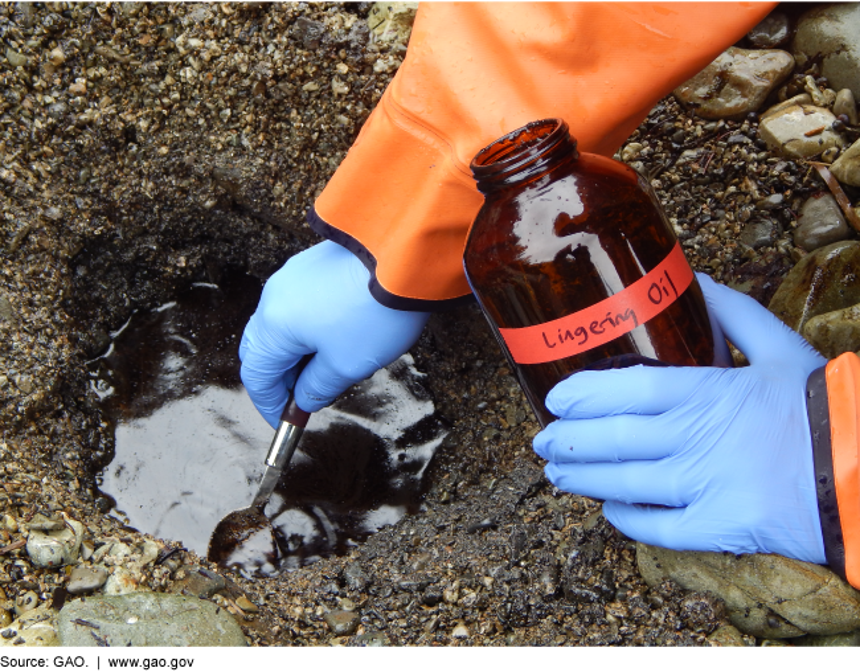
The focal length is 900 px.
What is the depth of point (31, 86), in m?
0.59
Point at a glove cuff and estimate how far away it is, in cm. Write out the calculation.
Position in the image: (824, 470)
Endpoints: (814, 372), (840, 576)
Apparent span = sqrt((840 - 814)**2 + (576 - 372)**2) = 206 px
Actual span ~ 9.7 cm
Depth = focal length * actual span / apparent span = 900 * 9.7 / 206 = 42.4 cm
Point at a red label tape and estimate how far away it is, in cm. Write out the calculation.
Position in the image: (603, 315)
Endpoints: (514, 359), (692, 273)
Apparent span = sqrt((692 - 514)**2 + (359 - 273)**2) = 198 px
Actual span ~ 9.3 cm
Depth = focal length * actual span / apparent span = 900 * 9.3 / 198 = 42.3 cm
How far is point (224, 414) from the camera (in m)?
0.67
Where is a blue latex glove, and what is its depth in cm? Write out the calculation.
Position in the image: (699, 443)
Endpoints: (535, 446), (810, 441)
Apparent span = sqrt((810 - 535)**2 + (446 - 441)**2) = 275 px
Actual span ~ 13.6 cm
Depth = focal length * actual span / apparent span = 900 * 13.6 / 275 = 44.5 cm
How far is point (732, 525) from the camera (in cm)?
43.4
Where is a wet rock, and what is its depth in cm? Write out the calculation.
Position in the image: (147, 622)
Endpoints: (58, 621), (238, 626)
Apparent span = sqrt((238 - 58)**2 + (626 - 621)**2) = 180 px
Actual span ~ 9.0 cm
Depth = focal length * actual span / apparent span = 900 * 9.0 / 180 = 45.0 cm
